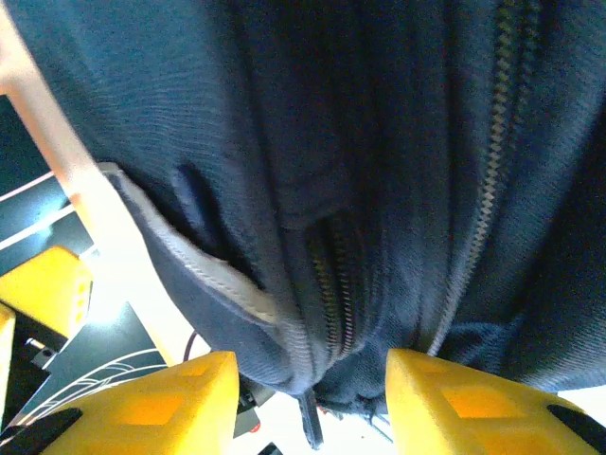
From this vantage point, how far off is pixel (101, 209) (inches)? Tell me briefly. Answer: Pixel (101, 209) lies at roughly 23 inches from the camera.
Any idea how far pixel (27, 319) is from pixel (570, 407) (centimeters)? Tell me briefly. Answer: From pixel (27, 319) to pixel (570, 407) it is 28 centimeters.
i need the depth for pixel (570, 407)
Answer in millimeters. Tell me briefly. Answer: The distance from the camera to pixel (570, 407) is 62 millimeters.
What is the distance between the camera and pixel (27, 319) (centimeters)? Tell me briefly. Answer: The estimated depth of pixel (27, 319) from the camera is 23 centimeters.
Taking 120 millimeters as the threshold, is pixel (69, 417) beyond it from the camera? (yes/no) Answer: No.
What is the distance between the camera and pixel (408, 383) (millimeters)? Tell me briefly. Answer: From the viewpoint of this photo, pixel (408, 383) is 74 millimeters away.
